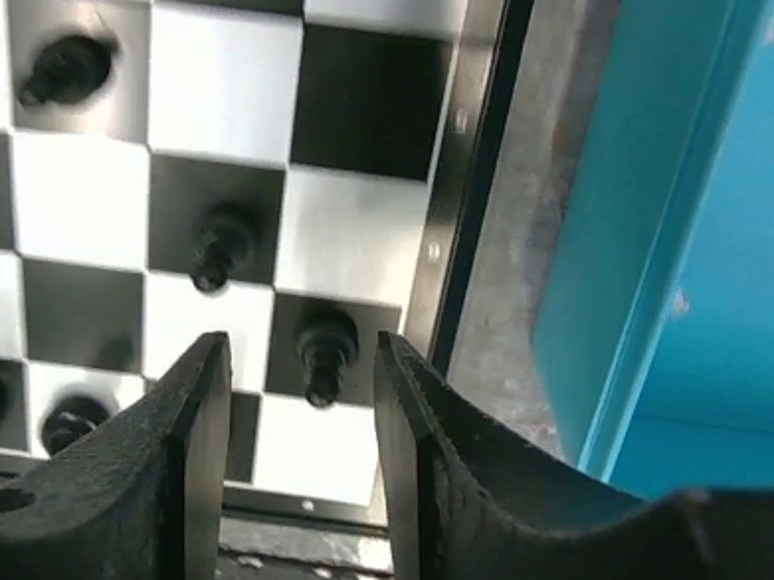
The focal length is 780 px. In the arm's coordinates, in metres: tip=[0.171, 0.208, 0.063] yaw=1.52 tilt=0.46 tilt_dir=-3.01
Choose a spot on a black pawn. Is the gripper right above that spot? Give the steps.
Black pawn: at (325, 335)
Spot straight below the gripper: (314, 267)
Offset right in the picture ~ 0.003 m
Offset up in the picture ~ -0.016 m
Picture right, in the arm's axes = (cos(yaw), sin(yaw)) = (cos(1.52), sin(1.52)) = (0.051, 0.999)
Picture up, in the arm's axes = (-sin(yaw), cos(yaw)) = (-0.999, 0.051)
Move = offset right * picture right + offset up * picture up = 0.003 * (0.051, 0.999) + (-0.016) * (-0.999, 0.051) = (0.016, 0.002) m
Target = tip + move = (0.171, 0.208) + (0.016, 0.002) = (0.187, 0.210) m
Length of the move = sqrt(0.016**2 + 0.002**2) = 0.016 m
Lined up (within 0.02 m)? 0.016 < 0.02, so yes
